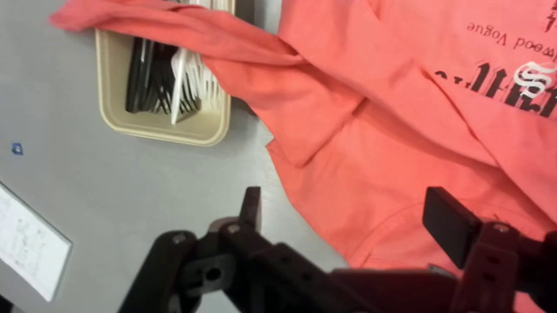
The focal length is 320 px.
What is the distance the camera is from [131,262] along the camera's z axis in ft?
1.458

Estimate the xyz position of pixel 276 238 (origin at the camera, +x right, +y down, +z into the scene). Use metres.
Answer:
(-0.003, 0.091, 0.358)

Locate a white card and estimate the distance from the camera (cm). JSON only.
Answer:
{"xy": [32, 248], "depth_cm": 50.9}

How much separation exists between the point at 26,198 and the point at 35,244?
2.95 inches

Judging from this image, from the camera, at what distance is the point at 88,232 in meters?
0.461

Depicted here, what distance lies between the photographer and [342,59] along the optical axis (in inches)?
9.96

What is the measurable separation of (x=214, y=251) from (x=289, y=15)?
213 mm

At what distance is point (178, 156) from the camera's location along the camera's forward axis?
381mm

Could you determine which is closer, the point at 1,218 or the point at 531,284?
the point at 531,284

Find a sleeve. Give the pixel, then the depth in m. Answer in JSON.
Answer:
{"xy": [182, 28], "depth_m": 0.278}

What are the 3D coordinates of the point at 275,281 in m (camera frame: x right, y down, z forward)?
(-0.001, 0.033, 0.086)

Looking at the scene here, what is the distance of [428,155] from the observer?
0.924 feet

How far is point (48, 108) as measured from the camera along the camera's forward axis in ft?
1.433

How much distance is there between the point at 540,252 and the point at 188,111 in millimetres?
310

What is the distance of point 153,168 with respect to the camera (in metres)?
0.398

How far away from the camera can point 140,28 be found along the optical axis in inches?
11.58

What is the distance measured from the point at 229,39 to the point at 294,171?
0.137 meters

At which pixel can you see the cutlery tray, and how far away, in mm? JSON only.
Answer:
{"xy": [102, 87], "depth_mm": 334}

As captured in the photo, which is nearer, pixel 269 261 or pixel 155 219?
pixel 269 261

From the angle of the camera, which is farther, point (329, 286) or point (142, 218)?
point (142, 218)
